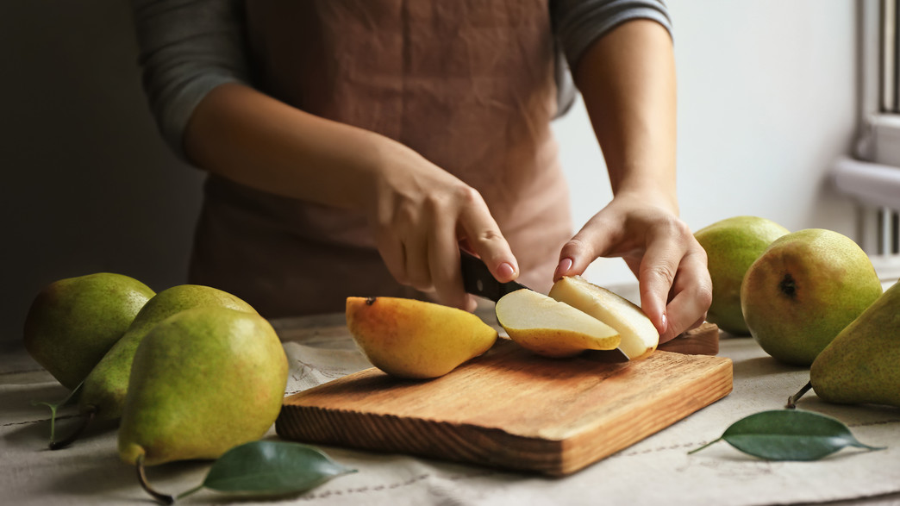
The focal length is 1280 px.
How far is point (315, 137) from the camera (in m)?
0.931
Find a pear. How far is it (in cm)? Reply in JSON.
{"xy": [124, 349], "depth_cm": 69.1}
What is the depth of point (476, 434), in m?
0.610
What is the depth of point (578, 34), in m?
1.047
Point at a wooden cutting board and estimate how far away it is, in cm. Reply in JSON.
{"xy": [509, 408], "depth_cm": 63.8}
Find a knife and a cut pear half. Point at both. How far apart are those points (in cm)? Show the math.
Knife: pixel (498, 289), depth ≈ 81.0 cm
Cut pear half: pixel (552, 325), depth ≈ 71.1 cm
Difference in the image plane ≈ 3.1 cm
Depth difference = 81.0 - 71.1 = 9.9 cm
Straight-line distance = sqrt(difference in the image plane^2 + depth difference^2) = sqrt(3.1^2 + 9.9^2) = 10.4 cm
